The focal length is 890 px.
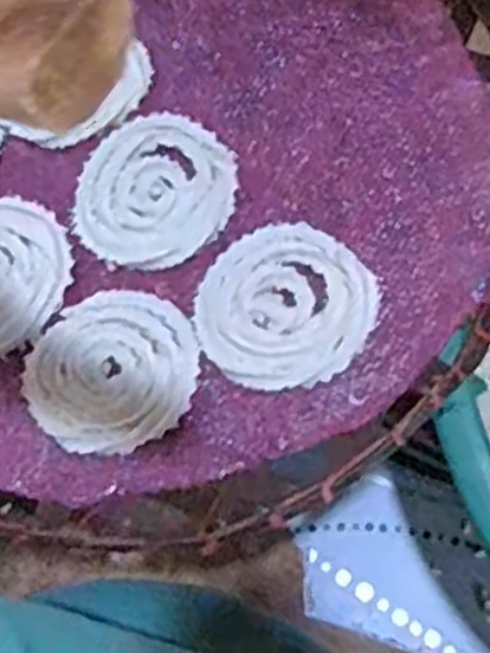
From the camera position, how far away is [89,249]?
451 millimetres

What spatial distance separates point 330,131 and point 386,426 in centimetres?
15.8

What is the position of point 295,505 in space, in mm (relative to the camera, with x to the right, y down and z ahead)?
(23, 77, 392)

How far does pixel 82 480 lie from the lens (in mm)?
409

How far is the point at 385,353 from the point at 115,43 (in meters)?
0.304

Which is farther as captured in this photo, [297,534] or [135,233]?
[297,534]

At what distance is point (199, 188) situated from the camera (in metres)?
0.455

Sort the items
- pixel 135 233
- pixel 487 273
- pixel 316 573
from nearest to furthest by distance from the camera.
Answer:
pixel 487 273 → pixel 135 233 → pixel 316 573

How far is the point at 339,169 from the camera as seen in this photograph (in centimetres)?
44.9

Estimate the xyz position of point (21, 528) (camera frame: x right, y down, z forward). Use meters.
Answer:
(-0.096, 0.087, 0.410)

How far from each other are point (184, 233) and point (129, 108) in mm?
81

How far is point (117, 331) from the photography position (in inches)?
16.88

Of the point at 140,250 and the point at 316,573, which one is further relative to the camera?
the point at 316,573

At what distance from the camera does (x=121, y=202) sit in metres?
0.457

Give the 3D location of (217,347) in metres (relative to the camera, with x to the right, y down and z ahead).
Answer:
(-0.012, 0.009, 0.421)

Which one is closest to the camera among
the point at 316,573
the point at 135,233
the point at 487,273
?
the point at 487,273

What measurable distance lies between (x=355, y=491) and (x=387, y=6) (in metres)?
0.316

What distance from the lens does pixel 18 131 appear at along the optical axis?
485mm

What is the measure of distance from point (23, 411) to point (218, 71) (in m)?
0.203

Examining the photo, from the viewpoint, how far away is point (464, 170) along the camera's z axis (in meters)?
0.435

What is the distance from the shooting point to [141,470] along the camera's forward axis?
1.333 ft

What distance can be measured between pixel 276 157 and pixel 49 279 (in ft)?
0.420

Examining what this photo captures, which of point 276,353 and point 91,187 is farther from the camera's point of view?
point 91,187
